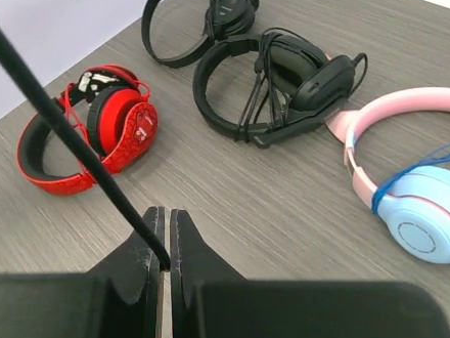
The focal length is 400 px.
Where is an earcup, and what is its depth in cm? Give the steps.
Location: (108, 109)
Opposite edges: (91, 106), (122, 125)
Size in the image = √((122 − 91)² + (125 − 106)²) = 36 px
Actual size ≈ 4.4 cm
Depth = focal length × actual size / size in the image = 400 × 4.4 / 36 = 48.9 cm
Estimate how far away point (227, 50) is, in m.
0.535
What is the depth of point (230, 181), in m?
0.468
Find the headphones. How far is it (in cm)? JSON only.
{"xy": [229, 16], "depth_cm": 54.6}
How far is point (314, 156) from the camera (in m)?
0.460
